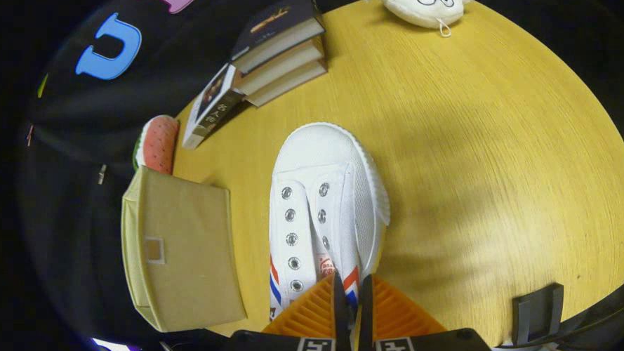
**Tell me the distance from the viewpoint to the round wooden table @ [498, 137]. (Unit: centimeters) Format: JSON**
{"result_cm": 18.7}

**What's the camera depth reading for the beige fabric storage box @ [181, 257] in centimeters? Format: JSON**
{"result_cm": 27.9}

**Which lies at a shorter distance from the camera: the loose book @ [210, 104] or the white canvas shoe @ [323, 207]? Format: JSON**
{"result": "white canvas shoe"}

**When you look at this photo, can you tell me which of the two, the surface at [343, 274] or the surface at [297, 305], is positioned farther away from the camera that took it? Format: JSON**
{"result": "surface at [343, 274]"}

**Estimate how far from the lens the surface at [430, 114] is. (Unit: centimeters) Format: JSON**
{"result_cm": 24.2}

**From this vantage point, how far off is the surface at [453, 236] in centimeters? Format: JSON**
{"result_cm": 19.1}

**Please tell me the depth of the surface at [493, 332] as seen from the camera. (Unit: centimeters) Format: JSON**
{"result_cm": 12.4}

